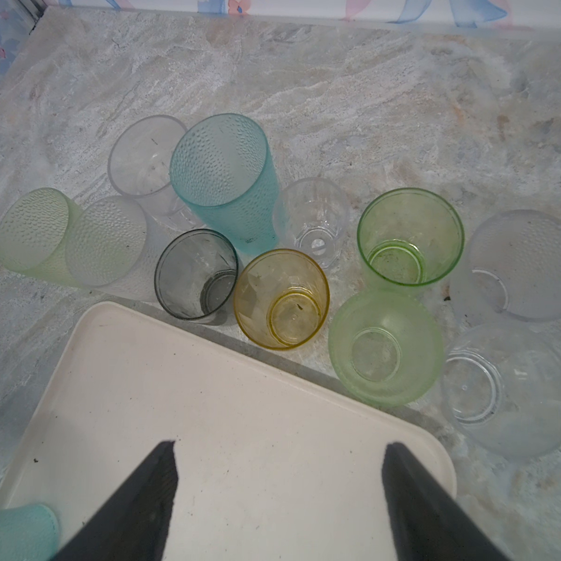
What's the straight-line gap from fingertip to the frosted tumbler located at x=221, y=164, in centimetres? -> 20.1 cm
